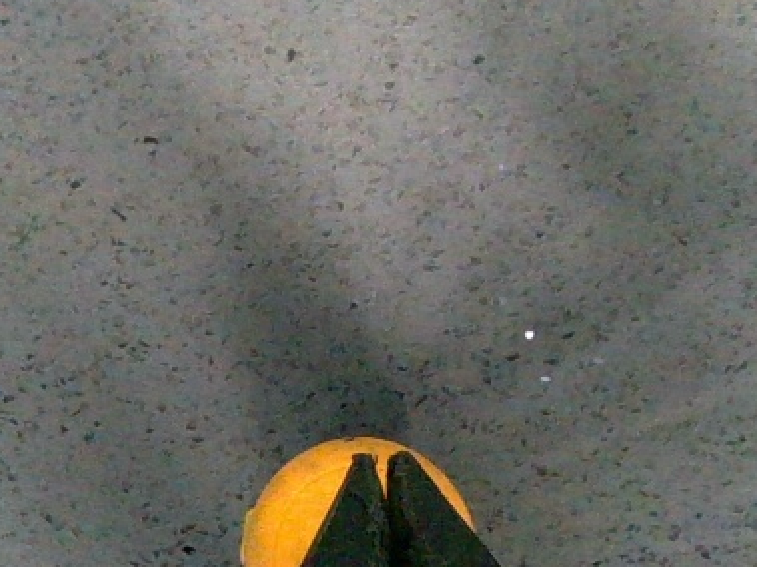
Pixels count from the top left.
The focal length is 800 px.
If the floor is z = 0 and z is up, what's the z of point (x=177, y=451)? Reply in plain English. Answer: Its height is 0.0 centimeters.
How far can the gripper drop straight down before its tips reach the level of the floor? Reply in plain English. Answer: I'd estimate 10.1 centimeters.
